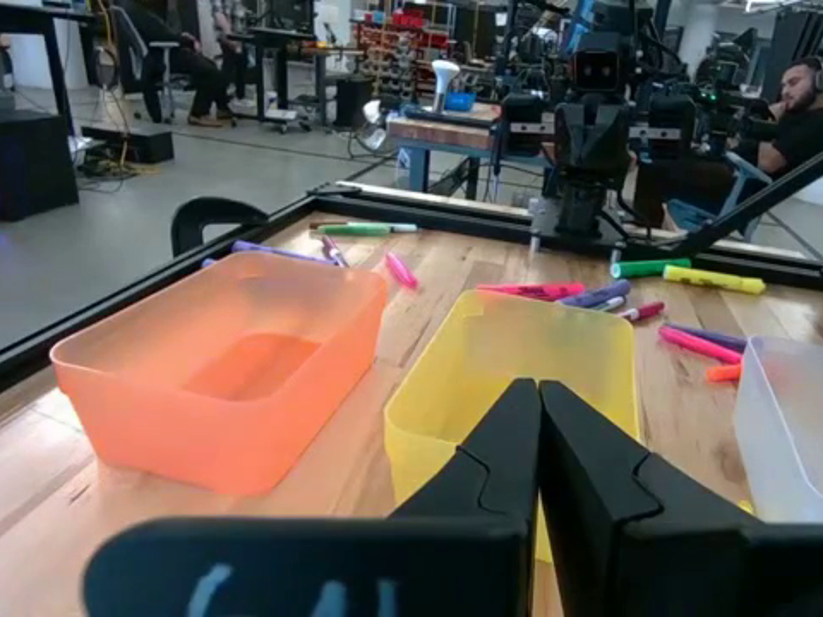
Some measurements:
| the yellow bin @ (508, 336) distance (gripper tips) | 318 millimeters |
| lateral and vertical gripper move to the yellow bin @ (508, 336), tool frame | left by 1 millimeter, down by 107 millimeters |
